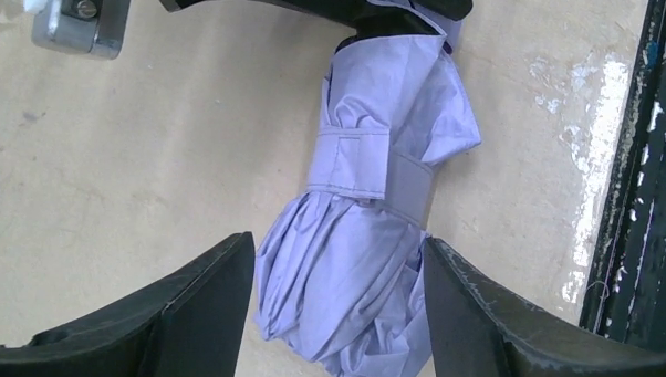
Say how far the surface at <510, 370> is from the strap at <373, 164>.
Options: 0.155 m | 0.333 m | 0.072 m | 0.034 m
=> 0.155 m
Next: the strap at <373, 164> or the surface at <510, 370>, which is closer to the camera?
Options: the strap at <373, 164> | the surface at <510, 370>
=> the surface at <510, 370>
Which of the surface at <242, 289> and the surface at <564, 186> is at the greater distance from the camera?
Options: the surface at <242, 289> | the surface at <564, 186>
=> the surface at <564, 186>
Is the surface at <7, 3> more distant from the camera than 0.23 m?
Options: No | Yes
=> Yes
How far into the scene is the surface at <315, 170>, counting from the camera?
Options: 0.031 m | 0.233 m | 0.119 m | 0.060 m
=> 0.233 m
